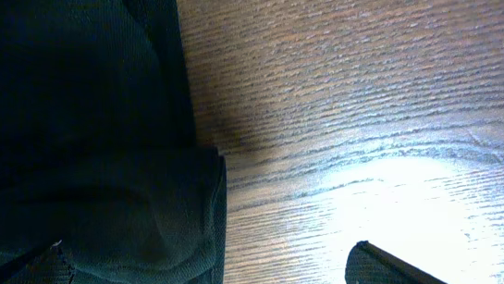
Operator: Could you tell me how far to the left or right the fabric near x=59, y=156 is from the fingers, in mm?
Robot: left 66 mm
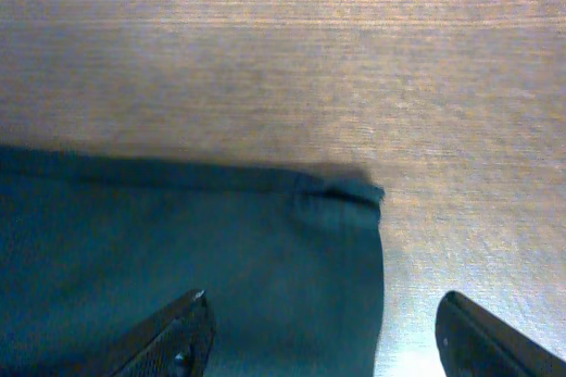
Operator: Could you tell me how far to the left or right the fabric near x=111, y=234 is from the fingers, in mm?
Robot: left 107 mm
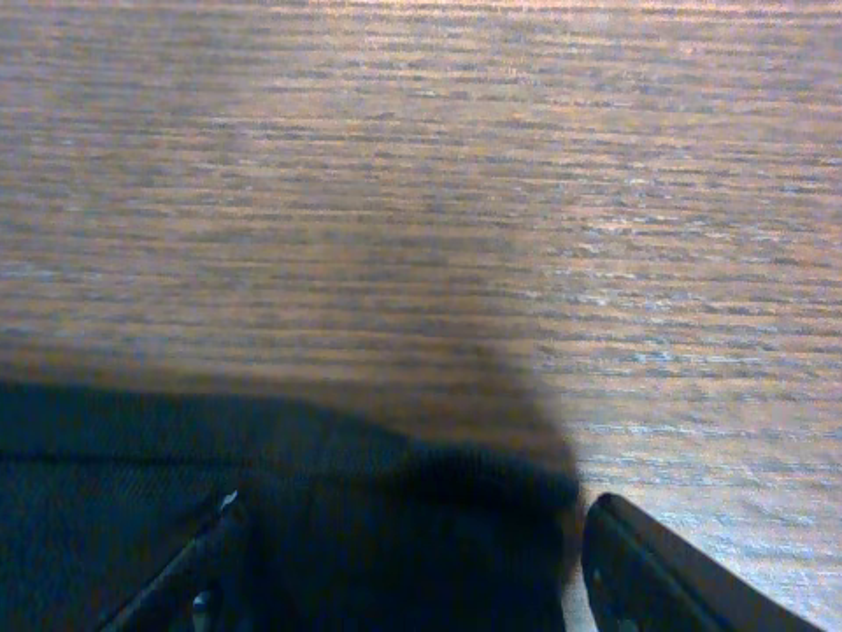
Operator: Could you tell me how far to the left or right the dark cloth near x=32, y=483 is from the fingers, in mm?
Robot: left 70 mm
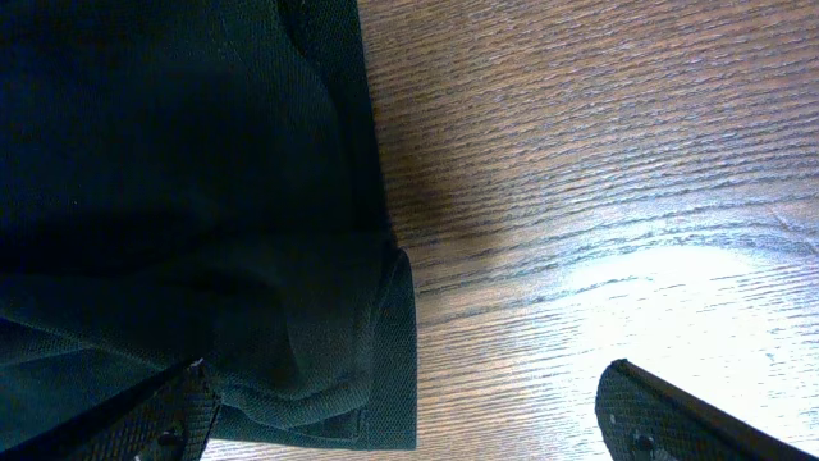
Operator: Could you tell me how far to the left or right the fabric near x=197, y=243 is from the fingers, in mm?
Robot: left 65 mm
